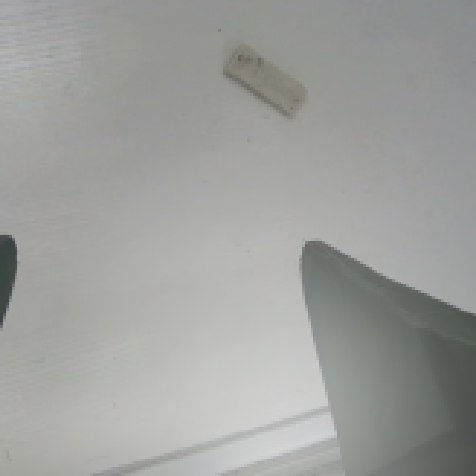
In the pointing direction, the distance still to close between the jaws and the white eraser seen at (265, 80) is 168 millimeters.
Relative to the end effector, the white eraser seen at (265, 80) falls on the right.
